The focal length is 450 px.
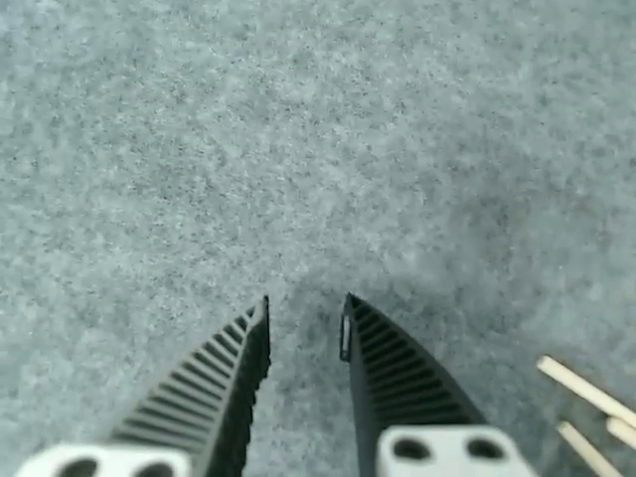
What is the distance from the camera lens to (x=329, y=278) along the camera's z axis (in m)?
0.15

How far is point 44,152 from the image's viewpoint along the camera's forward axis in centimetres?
14.5

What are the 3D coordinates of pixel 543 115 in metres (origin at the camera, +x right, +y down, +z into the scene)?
(0.077, -0.039, 0.152)

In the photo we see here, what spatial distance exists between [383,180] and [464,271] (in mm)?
41

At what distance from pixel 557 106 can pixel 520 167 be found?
0.02m

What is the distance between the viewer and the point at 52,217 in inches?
5.71

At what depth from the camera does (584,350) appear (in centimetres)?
15.3

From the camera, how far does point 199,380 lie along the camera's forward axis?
0.09 meters

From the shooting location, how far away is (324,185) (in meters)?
0.15

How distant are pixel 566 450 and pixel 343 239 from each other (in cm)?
10.4

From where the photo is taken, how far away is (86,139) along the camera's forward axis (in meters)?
0.14

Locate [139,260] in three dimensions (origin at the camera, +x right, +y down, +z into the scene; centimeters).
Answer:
(-5.5, 0.9, 14.6)

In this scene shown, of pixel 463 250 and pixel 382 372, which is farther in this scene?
pixel 463 250

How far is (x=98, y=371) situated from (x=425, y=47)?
5.89 inches

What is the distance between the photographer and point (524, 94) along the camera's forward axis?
0.15m

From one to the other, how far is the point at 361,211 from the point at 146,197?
0.07 meters

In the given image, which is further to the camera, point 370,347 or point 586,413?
point 586,413

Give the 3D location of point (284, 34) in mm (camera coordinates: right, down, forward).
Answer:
(-9, -65, 148)

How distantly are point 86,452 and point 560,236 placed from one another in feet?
0.49

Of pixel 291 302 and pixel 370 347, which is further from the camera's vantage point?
pixel 291 302

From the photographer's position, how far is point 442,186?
0.15 metres
